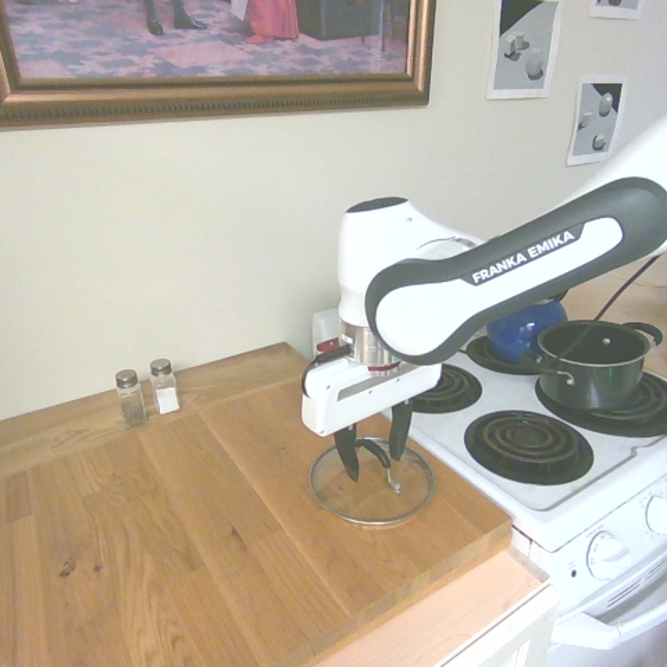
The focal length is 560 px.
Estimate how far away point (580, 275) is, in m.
0.428
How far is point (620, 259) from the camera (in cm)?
41.6
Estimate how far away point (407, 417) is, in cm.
72.7
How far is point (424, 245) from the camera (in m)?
0.571
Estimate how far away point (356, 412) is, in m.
0.654
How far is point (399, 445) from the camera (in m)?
0.735
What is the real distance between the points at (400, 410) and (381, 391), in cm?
6.1
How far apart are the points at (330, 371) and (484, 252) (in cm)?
23.6
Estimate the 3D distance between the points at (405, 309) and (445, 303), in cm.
3.5
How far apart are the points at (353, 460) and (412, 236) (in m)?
0.288
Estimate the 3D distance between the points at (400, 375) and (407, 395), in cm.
3.4
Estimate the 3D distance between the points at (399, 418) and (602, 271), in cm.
35.5
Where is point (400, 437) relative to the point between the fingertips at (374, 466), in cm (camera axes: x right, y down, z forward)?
3.4, -3.9, -0.4
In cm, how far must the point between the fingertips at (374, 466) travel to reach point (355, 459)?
5.6
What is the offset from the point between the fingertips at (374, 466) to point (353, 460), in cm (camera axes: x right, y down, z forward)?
-3.0, -1.8, -4.5
